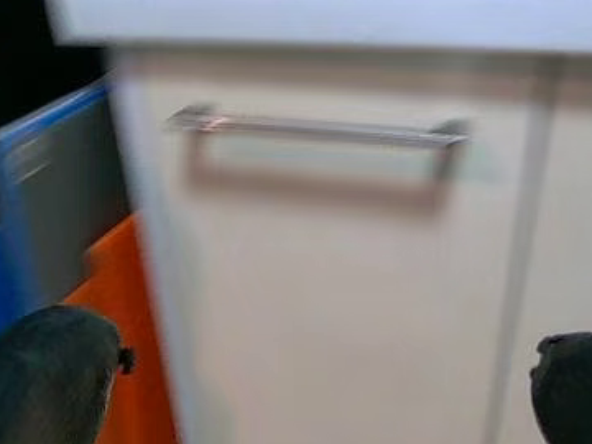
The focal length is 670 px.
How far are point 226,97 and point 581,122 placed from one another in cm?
22.7

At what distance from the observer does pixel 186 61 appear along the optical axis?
0.470m

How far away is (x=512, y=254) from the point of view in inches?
17.89

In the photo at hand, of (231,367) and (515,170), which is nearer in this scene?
(515,170)

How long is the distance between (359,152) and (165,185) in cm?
16.1

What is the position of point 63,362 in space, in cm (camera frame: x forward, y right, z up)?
(7.8, -2.8, -1.7)

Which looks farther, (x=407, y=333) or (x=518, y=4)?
(x=407, y=333)

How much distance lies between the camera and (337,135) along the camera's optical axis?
1.496 ft

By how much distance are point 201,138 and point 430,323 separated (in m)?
0.218

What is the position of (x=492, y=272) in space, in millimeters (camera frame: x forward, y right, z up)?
(465, 135, -35)

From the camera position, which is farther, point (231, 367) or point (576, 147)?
point (231, 367)

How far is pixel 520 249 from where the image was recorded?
450 mm

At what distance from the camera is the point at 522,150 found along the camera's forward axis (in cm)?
42.1

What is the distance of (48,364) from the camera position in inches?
2.91

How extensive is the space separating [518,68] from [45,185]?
35.5cm

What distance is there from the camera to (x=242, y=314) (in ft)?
1.856

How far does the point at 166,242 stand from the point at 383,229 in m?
0.185

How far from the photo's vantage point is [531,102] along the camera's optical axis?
40.6cm

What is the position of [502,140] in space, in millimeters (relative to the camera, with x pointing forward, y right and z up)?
(422, 127, 49)

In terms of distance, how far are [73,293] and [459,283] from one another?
322 mm

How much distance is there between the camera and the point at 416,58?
41.5cm
